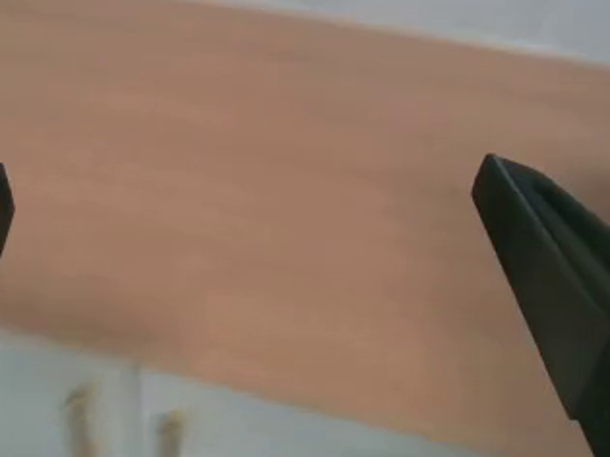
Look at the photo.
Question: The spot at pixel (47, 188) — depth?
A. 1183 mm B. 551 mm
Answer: B.

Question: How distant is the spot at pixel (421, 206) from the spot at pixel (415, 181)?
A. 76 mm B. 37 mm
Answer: B.

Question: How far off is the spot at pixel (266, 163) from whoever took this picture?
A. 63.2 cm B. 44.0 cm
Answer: A.

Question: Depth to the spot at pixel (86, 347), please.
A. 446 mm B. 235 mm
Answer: A.

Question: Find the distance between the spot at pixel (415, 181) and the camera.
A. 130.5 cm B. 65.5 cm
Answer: B.

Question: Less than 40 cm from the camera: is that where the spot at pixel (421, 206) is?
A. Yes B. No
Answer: B.

